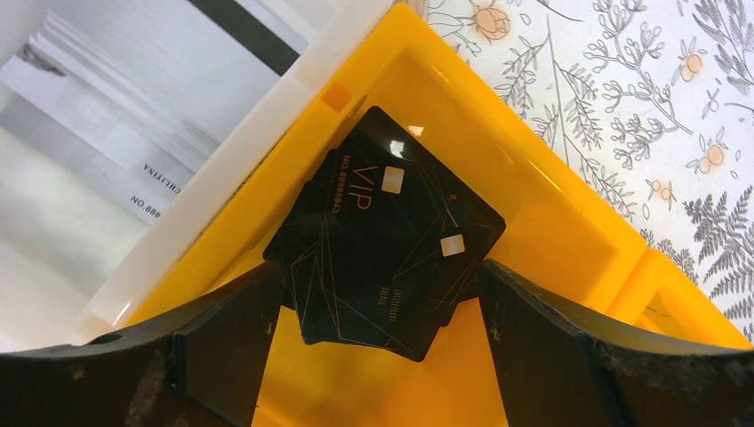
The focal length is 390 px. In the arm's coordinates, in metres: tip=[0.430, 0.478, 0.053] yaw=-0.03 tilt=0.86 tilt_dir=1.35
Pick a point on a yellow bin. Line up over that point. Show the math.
Yellow bin: at (333, 384)
Going straight down, the gripper lands at: (369, 257)
Offset right in the picture: about -0.015 m
Offset up in the picture: about -0.066 m
Picture right, in the arm's axes = (cos(yaw), sin(yaw)) = (cos(-0.03), sin(-0.03)) = (1.000, -0.030)
Picture up, in the arm's axes = (-sin(yaw), cos(yaw)) = (0.030, 1.000)
Move = offset right * picture right + offset up * picture up = -0.015 * (1.000, -0.030) + (-0.066) * (0.030, 1.000) = (-0.017, -0.066) m
New position = tip + move = (0.430, 0.478) + (-0.017, -0.066) = (0.413, 0.412) m
Length of the move = sqrt((-0.017)^2 + (-0.066)^2) = 0.068 m
Lined up before the move (within 0.02 m)? 0.068 >= 0.02, so no
